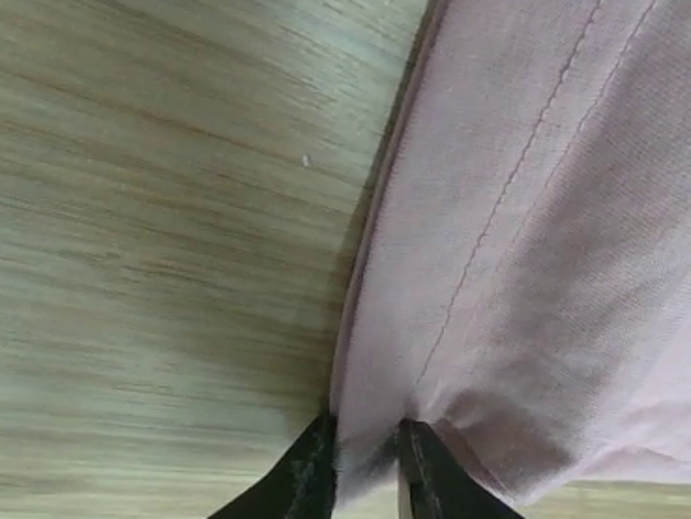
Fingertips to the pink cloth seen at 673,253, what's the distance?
7.0 centimetres
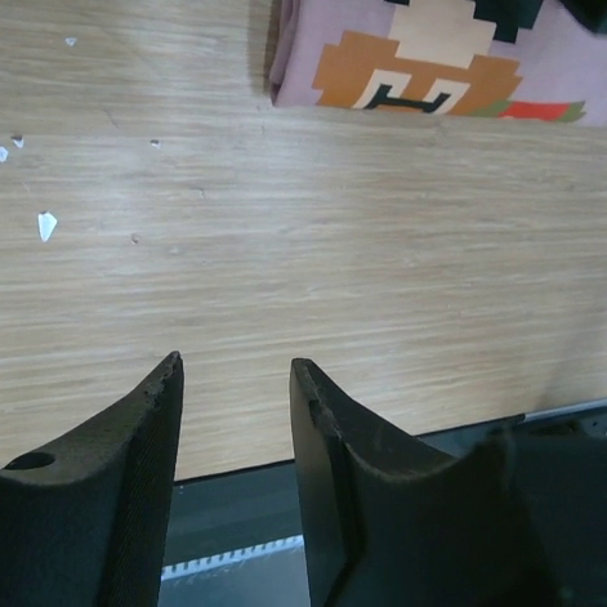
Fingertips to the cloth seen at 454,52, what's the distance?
19.4 centimetres
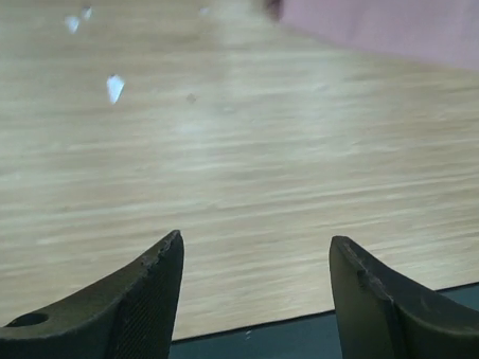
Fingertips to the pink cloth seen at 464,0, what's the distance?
24.6 centimetres
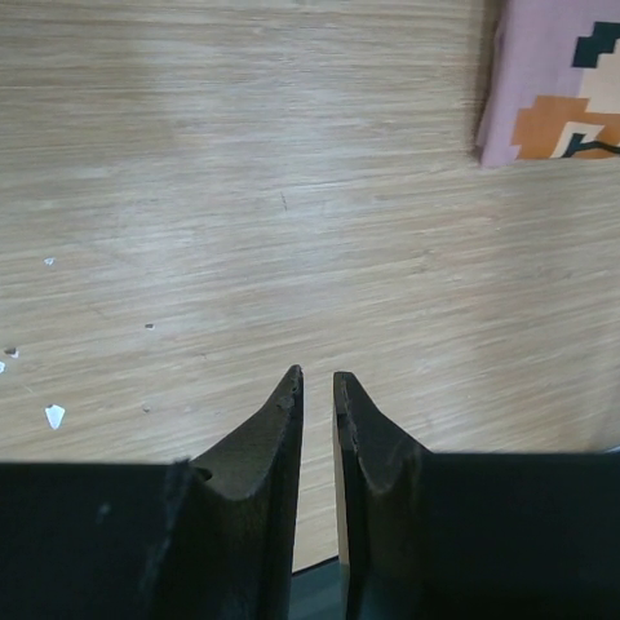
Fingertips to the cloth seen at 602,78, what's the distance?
23.0 centimetres
